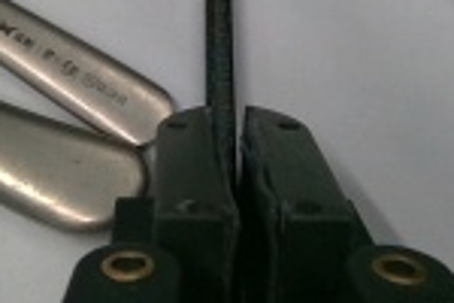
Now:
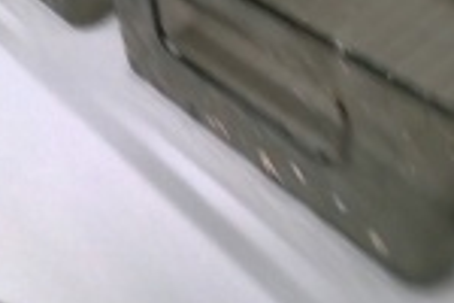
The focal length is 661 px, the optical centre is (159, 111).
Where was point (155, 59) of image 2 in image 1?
out of view
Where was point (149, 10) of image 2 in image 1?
out of view
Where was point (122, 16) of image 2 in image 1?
out of view
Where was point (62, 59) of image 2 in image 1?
out of view
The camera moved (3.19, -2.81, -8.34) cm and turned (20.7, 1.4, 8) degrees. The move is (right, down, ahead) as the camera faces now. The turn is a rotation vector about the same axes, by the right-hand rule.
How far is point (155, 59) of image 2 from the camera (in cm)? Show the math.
In image 1: out of view, so can't triangulate
Estimated depth ≈ 24.9 cm
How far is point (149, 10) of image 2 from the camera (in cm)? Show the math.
In image 1: out of view, so can't triangulate
Estimated depth ≈ 23.1 cm
